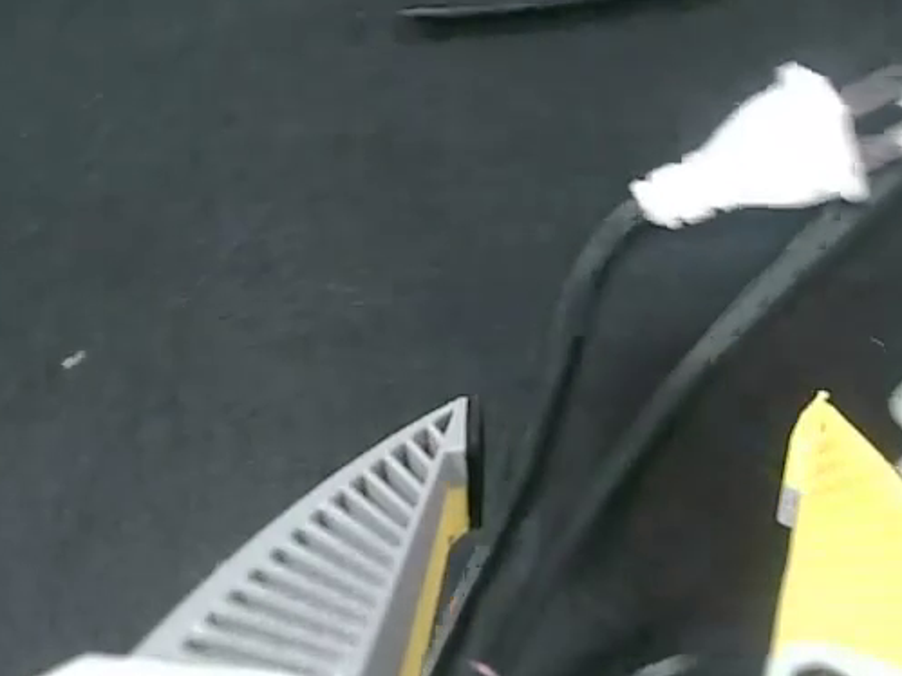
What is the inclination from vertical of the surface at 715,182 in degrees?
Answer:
64
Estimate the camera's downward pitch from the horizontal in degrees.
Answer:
79
